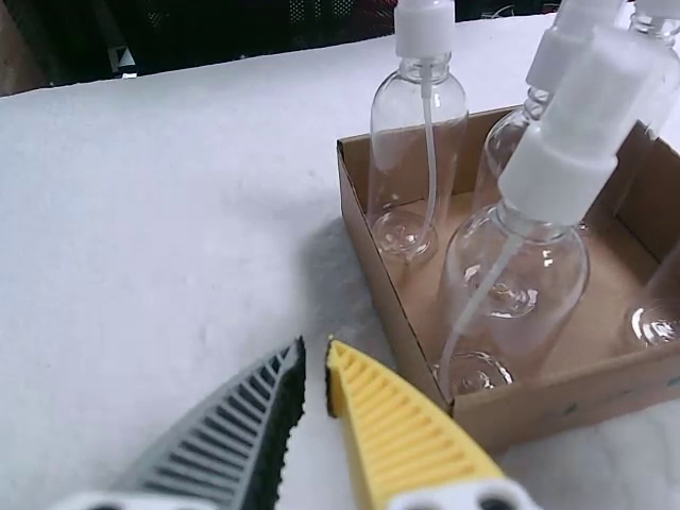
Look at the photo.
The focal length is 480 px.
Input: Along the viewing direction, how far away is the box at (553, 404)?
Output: Approximately 18.2 centimeters
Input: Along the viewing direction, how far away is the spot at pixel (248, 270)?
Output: Approximately 27.9 centimeters
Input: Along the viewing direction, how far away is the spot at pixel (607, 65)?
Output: Approximately 10.3 centimeters
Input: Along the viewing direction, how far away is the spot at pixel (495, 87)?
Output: Approximately 39.7 centimeters
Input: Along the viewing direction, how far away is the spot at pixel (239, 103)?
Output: Approximately 39.8 centimeters
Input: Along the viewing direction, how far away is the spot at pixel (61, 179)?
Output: Approximately 34.1 centimeters
